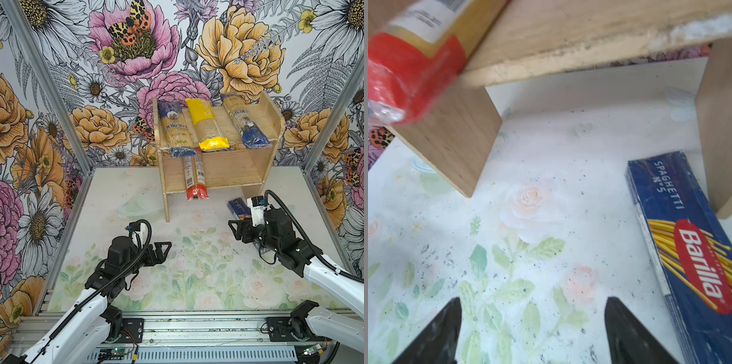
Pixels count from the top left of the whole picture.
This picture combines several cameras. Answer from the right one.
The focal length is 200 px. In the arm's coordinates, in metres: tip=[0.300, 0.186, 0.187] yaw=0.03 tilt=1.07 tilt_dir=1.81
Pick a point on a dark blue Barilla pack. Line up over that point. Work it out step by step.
Dark blue Barilla pack: pixel (704, 267)
Going straight down, the gripper lands at: (585, 321)
Error right in the image: about 0.122 m
Error up in the image: about 0.037 m
Image right, in the arm's axes = (cos(yaw), sin(yaw)) = (cos(0.03), sin(0.03)) = (1.000, 0.030)
Image up, in the arm's axes = (-sin(yaw), cos(yaw)) = (-0.030, 1.000)
Move = error right * image right + error up * image up = 0.122 * (1.000, 0.030) + 0.037 * (-0.030, 1.000) = (0.121, 0.041) m
New position = tip + move = (0.300, 0.186) + (0.121, 0.041) = (0.421, 0.227) m
Length of the move = sqrt(0.121^2 + 0.041^2) = 0.128 m
Already lined up (within 0.02 m)? 0.128 >= 0.02, so no
